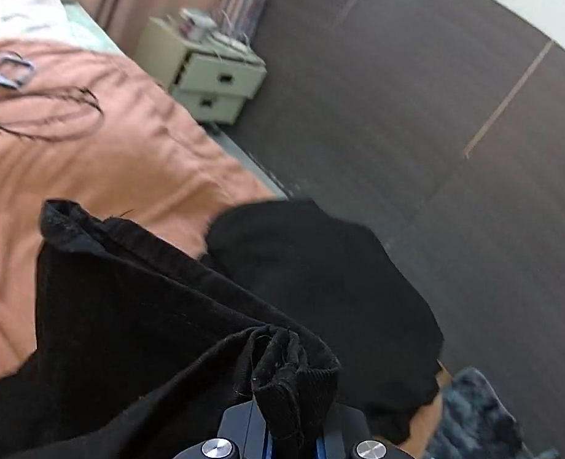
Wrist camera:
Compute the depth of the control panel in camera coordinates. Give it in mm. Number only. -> Control panel not found
Distance of the pale nightstand from the lens? Give it in mm. Number only. -> 1300
Is the spot at pixel x=506, y=355 further back in the scene than the spot at pixel x=183, y=458? (yes/no) -> Yes
